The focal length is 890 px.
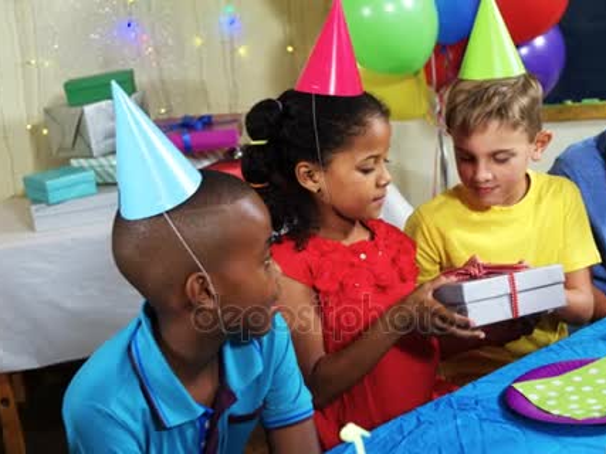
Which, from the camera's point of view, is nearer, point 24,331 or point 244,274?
point 244,274

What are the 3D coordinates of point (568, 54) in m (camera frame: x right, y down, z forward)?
(0.86, -0.56, 2.84)

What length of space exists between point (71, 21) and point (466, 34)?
1227 millimetres

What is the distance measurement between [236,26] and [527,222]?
1610 millimetres

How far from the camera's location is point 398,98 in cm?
261

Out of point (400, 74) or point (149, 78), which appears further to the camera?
point (149, 78)

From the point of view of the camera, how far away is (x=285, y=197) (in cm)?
153

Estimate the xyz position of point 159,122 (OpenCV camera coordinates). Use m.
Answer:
(-0.44, -0.32, 2.76)

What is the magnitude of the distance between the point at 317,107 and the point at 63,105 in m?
1.37

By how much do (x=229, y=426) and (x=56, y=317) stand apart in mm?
1241

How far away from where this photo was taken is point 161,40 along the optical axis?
2.87 m

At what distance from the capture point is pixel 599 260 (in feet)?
5.39

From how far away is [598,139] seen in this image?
182 cm

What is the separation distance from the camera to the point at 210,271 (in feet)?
3.52

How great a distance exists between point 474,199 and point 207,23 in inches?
61.2

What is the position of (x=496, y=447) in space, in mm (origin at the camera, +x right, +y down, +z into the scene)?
(227, 260, 1036)

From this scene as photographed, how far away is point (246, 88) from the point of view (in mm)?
3012

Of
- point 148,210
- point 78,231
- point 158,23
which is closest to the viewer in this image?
point 148,210

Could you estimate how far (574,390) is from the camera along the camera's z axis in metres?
1.14

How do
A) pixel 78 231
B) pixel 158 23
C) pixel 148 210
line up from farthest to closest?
pixel 158 23
pixel 78 231
pixel 148 210

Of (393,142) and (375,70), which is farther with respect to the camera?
(393,142)

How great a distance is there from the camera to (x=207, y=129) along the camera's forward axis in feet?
8.52

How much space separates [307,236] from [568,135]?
1.64 meters
